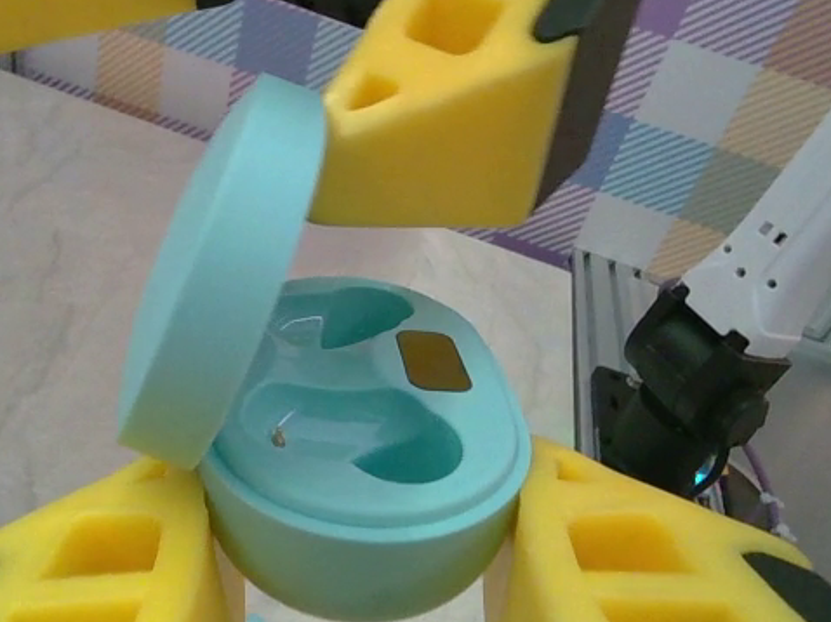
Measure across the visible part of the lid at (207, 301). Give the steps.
Actual size ≈ 4.1 cm
Edge pixels: (149, 455), (292, 83)
Apparent size = √((292 − 149)² + (455 − 83)²) = 399 px
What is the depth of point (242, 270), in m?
0.061
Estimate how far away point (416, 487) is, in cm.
6.6
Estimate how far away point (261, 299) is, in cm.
6.1
